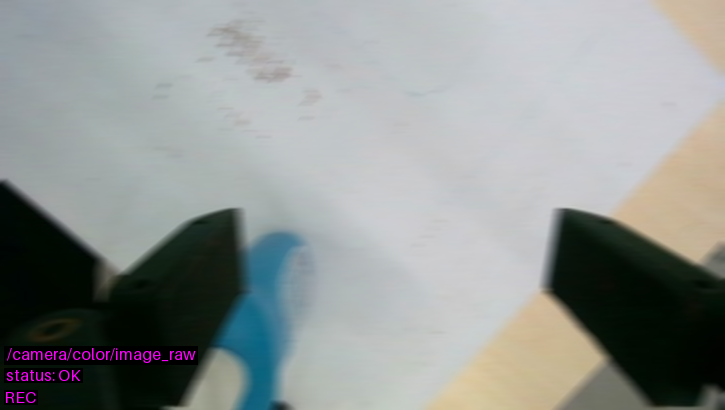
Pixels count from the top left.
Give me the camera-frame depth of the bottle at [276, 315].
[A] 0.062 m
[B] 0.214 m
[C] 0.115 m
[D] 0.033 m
[B]
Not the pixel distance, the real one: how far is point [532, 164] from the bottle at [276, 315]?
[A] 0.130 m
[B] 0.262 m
[B]
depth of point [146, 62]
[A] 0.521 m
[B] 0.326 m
[B]
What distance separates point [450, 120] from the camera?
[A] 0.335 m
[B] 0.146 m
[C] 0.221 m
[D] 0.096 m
[A]
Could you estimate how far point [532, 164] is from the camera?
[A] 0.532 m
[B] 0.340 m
[B]
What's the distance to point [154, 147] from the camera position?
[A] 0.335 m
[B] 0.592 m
[A]
